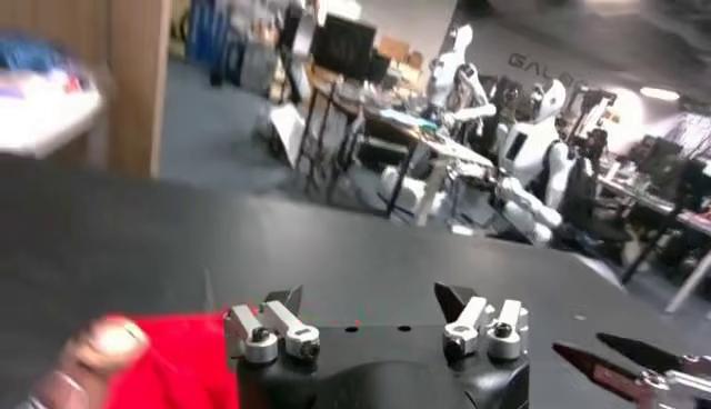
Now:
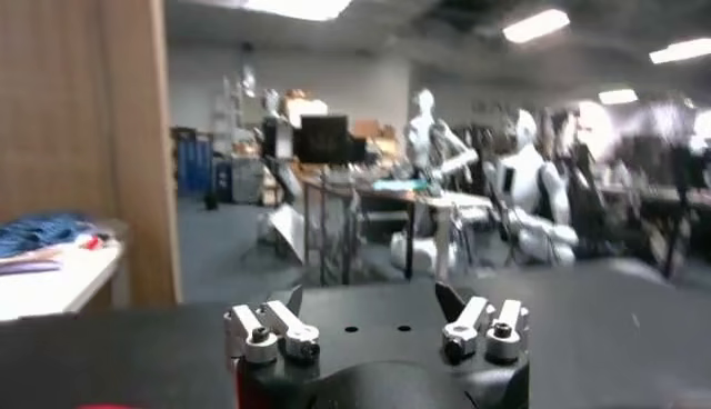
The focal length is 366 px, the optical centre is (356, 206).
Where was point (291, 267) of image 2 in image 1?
[280, 167]
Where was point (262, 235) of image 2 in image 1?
[259, 128]
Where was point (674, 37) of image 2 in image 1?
out of view
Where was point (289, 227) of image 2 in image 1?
[288, 127]
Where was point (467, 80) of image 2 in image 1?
[514, 28]
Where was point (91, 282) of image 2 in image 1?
[60, 126]
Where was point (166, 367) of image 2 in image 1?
[111, 233]
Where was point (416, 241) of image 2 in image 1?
[407, 179]
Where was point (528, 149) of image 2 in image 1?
[548, 121]
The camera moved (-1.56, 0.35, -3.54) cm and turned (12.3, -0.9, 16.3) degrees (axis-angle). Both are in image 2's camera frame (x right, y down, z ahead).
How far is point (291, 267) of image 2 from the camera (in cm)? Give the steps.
Same point in image 1: (280, 167)
Lens distortion: small
Without the rotation = (280, 167) rotated by (-12.3, 0.9, -16.3) degrees = (289, 267)
Shift in x = 289 − 291 = -2 px, too small to triangulate
Depth by eye ≈ 318.8 cm
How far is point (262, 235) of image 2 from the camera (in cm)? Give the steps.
Same point in image 1: (259, 128)
Lens distortion: small
Without the rotation = (259, 128) rotated by (-12.3, 0.9, -16.3) degrees = (260, 236)
Shift in x = 260 − 262 = -2 px, too small to triangulate
Depth by eye ≈ 379.6 cm
